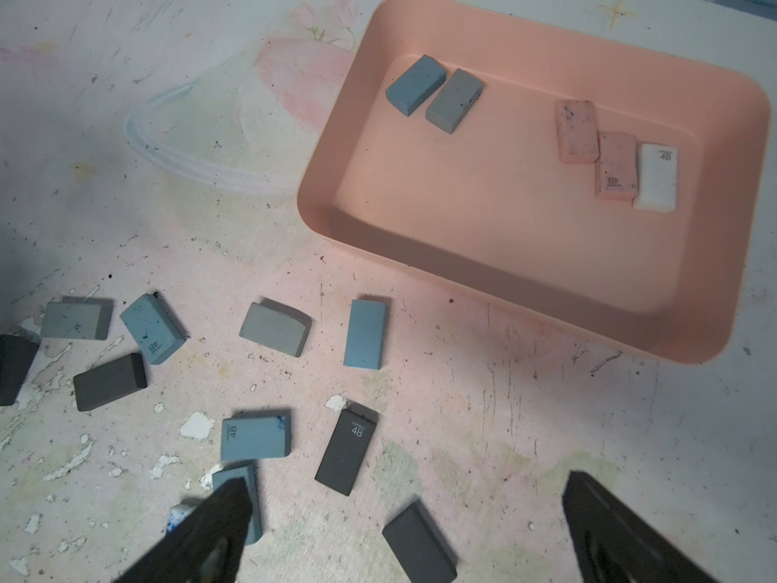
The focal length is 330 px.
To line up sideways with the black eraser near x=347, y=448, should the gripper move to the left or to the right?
left

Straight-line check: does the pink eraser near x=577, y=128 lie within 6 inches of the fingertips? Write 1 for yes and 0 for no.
0

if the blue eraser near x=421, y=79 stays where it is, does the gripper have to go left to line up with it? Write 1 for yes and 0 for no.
0

